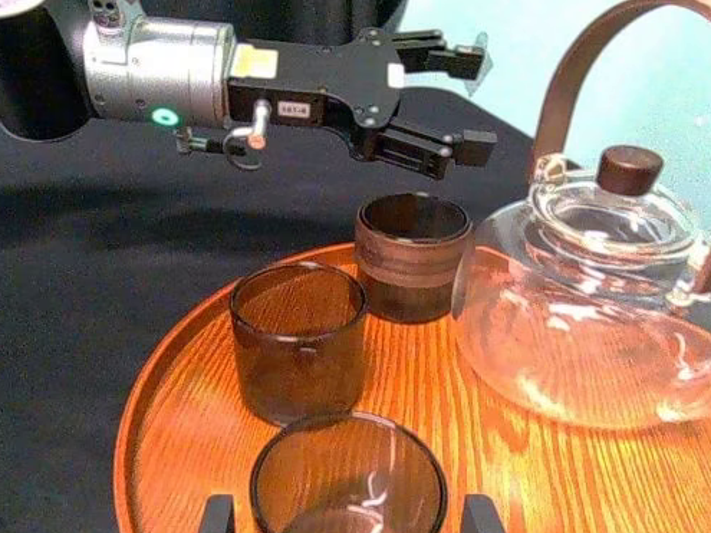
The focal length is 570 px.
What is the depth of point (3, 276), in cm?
40.3
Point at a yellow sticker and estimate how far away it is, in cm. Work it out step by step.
Pixel: (254, 61)
Opposite edges: (234, 59), (277, 62)
Size in the image = √((277 − 234)² + (62 − 59)²) = 43 px
Physical size ≈ 2.4 cm
Distance from the camera = focal length × physical size ÷ size in the image = 570 × 2.4 ÷ 43 = 31.8 cm
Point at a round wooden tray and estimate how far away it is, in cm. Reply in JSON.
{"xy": [665, 516], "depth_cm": 24.2}
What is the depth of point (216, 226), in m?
0.463
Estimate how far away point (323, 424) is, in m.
0.209
